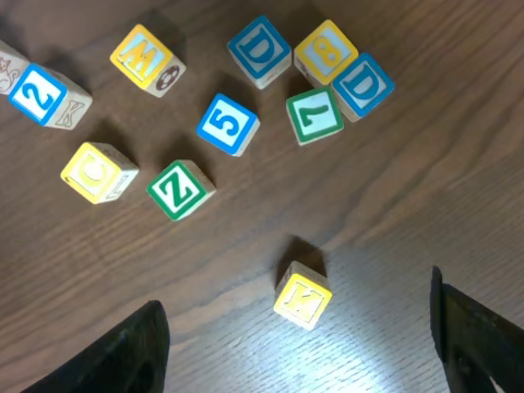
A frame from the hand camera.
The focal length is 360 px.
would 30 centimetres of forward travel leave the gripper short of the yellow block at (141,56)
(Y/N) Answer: N.
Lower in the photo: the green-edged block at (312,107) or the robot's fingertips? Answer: The robot's fingertips.
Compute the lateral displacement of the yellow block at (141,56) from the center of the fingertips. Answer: Left 9.4 centimetres.
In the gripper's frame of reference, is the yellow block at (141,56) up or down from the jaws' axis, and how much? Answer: Up 5.9 centimetres.
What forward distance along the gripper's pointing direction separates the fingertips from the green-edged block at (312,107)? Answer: 15.8 centimetres.
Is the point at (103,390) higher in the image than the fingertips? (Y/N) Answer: N.
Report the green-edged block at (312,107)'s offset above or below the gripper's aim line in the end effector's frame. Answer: Up 2.8 centimetres.
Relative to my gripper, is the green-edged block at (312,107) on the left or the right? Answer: Right.
